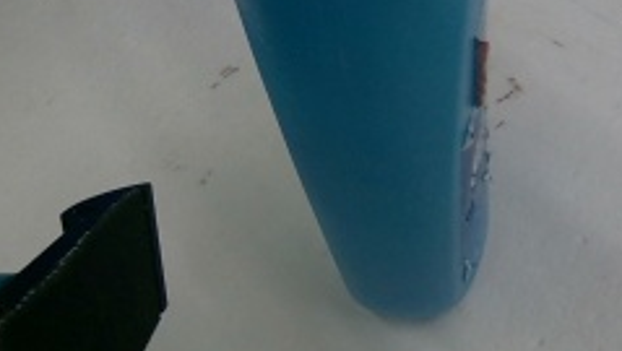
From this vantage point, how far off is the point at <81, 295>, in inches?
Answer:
3.0in.
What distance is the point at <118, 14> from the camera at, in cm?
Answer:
31.1cm.
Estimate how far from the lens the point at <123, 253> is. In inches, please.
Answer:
3.5in.
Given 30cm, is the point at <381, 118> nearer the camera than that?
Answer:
Yes.
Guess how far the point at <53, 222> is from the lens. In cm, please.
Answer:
24.3cm.
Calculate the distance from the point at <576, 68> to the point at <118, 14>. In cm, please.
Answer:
23.3cm.
